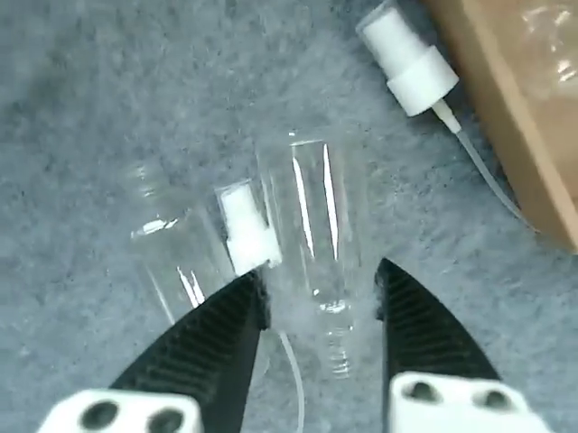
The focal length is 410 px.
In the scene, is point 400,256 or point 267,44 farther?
point 400,256

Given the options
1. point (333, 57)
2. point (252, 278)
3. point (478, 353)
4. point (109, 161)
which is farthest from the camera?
point (109, 161)

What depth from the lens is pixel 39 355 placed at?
231 millimetres

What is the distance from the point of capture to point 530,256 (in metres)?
0.189

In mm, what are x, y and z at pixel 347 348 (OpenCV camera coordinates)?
(30, 69, 211)

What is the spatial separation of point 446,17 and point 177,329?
0.468 feet

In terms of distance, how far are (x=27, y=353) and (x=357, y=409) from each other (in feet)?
0.614

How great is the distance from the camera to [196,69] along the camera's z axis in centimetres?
17.8

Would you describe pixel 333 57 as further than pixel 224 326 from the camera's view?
Yes

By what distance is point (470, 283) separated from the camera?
7.70 inches

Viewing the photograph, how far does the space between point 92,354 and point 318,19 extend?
8.17 inches

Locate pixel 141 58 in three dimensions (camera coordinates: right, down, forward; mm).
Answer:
(-64, -69, 179)

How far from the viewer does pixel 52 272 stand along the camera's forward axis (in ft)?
0.702

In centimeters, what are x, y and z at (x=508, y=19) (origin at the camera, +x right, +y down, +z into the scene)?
(8.7, -7.7, 16.0)

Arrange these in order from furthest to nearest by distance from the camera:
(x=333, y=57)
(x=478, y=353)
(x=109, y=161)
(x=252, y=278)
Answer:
(x=109, y=161)
(x=333, y=57)
(x=252, y=278)
(x=478, y=353)

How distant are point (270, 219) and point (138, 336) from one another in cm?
10.0

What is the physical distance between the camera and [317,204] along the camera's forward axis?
19.1cm

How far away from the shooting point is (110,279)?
8.35 inches

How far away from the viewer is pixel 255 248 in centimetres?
18.1

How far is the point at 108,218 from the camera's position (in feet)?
0.663

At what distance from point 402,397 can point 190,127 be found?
0.148 m

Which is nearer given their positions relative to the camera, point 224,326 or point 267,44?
point 224,326

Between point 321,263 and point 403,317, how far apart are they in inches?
3.86
